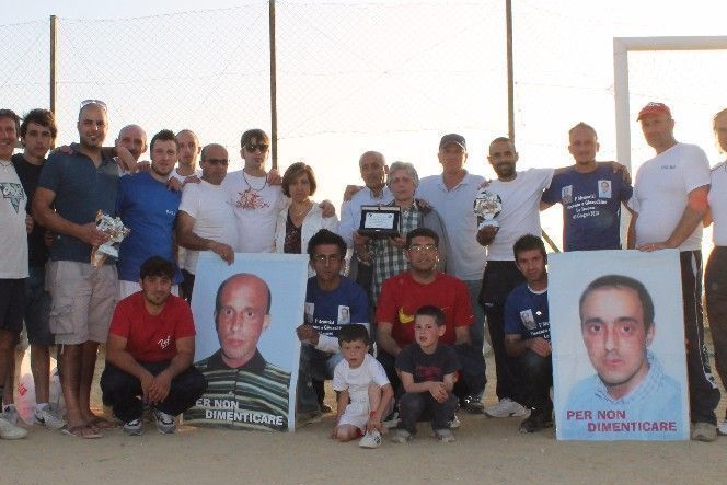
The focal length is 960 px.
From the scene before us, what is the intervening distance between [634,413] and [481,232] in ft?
4.59

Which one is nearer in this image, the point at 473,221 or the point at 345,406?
the point at 345,406

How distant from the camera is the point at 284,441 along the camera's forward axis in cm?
522

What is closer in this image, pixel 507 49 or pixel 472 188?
pixel 472 188

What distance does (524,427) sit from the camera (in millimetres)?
5538

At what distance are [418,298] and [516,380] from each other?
891mm

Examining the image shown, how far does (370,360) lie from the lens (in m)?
5.42

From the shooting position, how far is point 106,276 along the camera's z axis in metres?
5.52

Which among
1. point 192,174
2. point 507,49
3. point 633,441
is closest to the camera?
point 633,441

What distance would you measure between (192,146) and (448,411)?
263 centimetres

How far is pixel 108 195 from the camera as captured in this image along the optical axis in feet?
18.1

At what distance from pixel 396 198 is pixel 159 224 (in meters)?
1.52

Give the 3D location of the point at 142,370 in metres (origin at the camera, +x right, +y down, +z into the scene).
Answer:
(-1.24, 0.72, 5.29)

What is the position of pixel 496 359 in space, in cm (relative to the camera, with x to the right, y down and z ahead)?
(87, 77, 631)

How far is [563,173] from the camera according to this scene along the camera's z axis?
6.01 meters

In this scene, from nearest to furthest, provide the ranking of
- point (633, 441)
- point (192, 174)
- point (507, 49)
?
1. point (633, 441)
2. point (192, 174)
3. point (507, 49)

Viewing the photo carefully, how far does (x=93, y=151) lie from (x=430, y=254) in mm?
2065

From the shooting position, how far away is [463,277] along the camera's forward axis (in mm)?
6392

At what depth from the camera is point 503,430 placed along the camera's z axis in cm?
560

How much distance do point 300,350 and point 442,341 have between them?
0.87 m

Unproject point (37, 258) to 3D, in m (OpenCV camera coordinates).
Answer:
(-1.90, 0.09, 5.48)

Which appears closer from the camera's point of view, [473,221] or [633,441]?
[633,441]

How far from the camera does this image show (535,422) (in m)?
5.55
